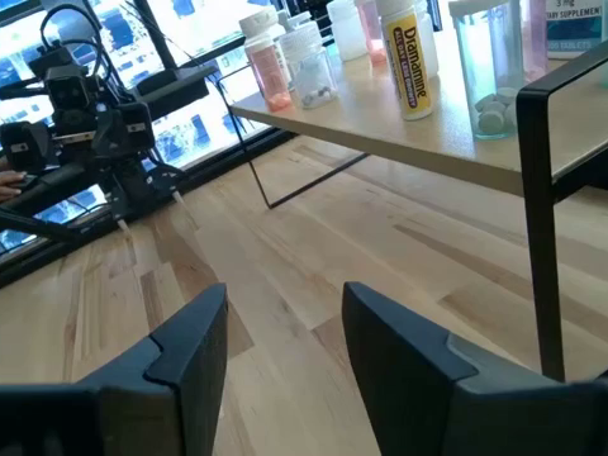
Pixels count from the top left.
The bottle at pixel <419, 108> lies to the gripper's right.
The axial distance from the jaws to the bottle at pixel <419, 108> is 14.8 centimeters.
